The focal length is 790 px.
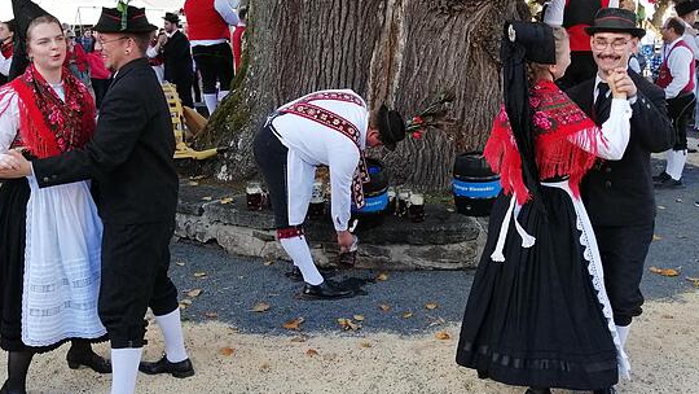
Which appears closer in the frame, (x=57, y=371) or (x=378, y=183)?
(x=57, y=371)

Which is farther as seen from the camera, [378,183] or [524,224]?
[378,183]

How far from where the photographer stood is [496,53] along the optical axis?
22.3ft

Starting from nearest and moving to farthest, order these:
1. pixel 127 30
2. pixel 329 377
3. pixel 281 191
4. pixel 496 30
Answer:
pixel 127 30, pixel 329 377, pixel 281 191, pixel 496 30

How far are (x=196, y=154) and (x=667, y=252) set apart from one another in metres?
4.08

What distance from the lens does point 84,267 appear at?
367 centimetres

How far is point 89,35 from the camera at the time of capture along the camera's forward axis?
19.4 metres

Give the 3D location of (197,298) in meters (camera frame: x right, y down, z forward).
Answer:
(-1.04, 0.69, 5.36)

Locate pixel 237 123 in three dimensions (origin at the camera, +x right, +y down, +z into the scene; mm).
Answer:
(-1035, -675, 7203)

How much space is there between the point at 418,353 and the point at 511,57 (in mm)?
1895

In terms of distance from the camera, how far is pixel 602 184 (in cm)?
367

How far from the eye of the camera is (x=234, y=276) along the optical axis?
18.8ft

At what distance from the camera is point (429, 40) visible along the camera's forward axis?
646cm

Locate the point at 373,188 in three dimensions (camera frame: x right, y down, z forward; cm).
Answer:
(17, -6, 560)

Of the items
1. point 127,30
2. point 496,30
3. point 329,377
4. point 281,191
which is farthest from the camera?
point 496,30

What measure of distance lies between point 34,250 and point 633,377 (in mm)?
3096

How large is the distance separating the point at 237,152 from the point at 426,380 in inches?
139

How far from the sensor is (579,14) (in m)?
7.15

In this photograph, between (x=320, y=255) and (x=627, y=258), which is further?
(x=320, y=255)

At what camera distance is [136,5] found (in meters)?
3.59

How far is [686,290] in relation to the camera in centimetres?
558

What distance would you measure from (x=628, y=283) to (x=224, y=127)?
446 centimetres

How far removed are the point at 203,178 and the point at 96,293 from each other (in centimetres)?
351
